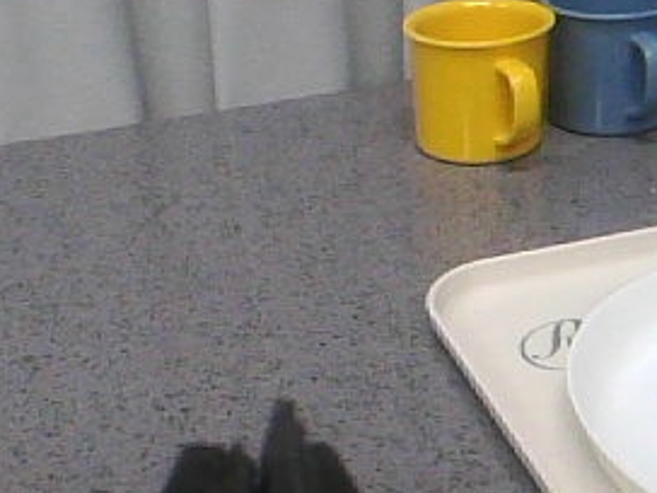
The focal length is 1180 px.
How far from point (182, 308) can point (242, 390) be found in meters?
0.07

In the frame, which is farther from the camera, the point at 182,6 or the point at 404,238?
the point at 182,6

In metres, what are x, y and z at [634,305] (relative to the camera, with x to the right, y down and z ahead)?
(0.118, 0.023, 0.466)

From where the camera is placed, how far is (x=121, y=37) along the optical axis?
2.290 feet

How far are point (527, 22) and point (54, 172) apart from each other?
27.3 cm

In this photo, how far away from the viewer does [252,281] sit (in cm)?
53.5

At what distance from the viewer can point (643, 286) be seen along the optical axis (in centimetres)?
47.2

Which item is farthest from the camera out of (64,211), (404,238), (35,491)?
(64,211)

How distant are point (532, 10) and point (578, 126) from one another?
0.07 m

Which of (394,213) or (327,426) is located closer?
(327,426)

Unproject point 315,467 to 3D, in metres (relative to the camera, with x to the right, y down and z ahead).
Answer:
(-0.001, 0.021, 0.111)

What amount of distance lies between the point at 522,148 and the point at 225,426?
268 mm

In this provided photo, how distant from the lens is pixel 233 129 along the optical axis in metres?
0.70

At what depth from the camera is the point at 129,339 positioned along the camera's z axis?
49.6 centimetres

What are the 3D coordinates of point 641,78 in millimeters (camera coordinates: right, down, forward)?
(162, -87, 629)

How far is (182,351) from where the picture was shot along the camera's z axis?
1.586 feet

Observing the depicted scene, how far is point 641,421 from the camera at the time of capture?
420 millimetres

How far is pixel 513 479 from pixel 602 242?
0.15 meters

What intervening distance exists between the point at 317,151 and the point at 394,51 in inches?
4.93

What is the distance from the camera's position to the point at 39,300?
0.53 metres

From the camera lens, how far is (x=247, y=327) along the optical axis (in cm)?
49.8

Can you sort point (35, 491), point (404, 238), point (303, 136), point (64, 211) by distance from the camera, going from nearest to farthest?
point (35, 491) < point (404, 238) < point (64, 211) < point (303, 136)

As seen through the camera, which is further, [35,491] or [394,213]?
[394,213]
